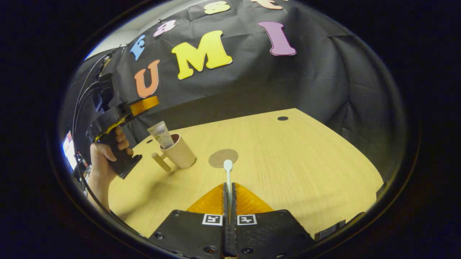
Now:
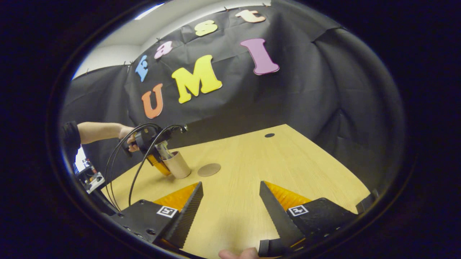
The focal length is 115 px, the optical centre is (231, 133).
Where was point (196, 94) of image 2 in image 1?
[199, 69]
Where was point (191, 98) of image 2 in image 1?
[193, 73]
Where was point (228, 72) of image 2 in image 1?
[241, 48]
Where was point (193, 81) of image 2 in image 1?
[197, 56]
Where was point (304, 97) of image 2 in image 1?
[317, 84]
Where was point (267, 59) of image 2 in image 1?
[285, 42]
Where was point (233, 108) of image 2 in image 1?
[242, 87]
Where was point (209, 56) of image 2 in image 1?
[219, 31]
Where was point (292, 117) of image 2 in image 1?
[303, 103]
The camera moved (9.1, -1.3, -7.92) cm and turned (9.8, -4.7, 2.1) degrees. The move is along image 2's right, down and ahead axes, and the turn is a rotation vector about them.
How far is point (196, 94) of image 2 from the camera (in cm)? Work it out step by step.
In image 1: (199, 69)
Lens distortion: too large to triangulate
Depth ≈ 71.5 cm
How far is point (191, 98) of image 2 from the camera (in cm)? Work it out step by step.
In image 1: (193, 73)
Lens distortion: too large to triangulate
Depth ≈ 73.0 cm
